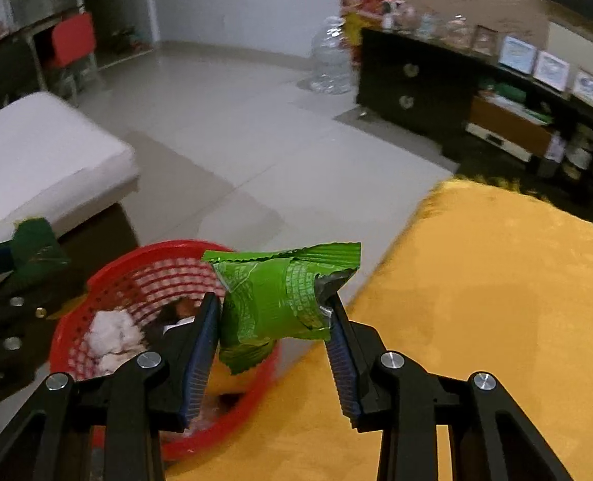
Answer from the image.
### distance from camera to the green wrapper near (274, 296) (millimeters)?
102

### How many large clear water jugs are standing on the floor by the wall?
There is one large clear jug by the wall.

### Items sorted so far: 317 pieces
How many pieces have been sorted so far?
So far, 317 pieces have been sorted.

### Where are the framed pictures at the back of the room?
They are standing on top of the dark cabinet.

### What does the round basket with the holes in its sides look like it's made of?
It looks like it's made of plastic.

